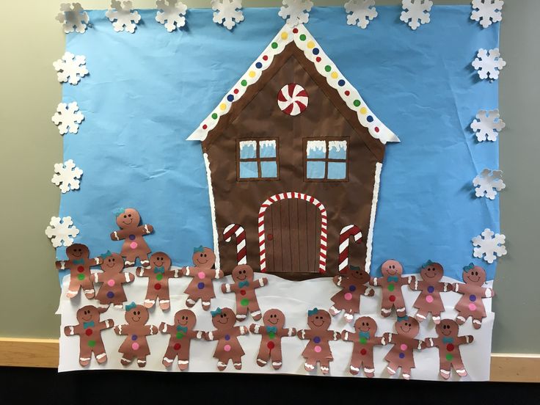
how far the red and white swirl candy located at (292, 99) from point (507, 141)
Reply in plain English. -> Straight-line distance, the red and white swirl candy located at (292, 99) to point (507, 141): 0.74 m.
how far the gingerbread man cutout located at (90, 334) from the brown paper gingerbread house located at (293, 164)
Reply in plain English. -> Straight-line distance, the gingerbread man cutout located at (90, 334) to the brown paper gingerbread house located at (293, 164): 0.91 m.
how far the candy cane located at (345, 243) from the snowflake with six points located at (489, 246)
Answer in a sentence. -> Straight-line distance, the candy cane located at (345, 243) to the snowflake with six points located at (489, 246): 0.48 m.
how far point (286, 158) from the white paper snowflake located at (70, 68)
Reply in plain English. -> Straight-line distance, point (286, 158) to the white paper snowflake located at (70, 68): 0.81 m.
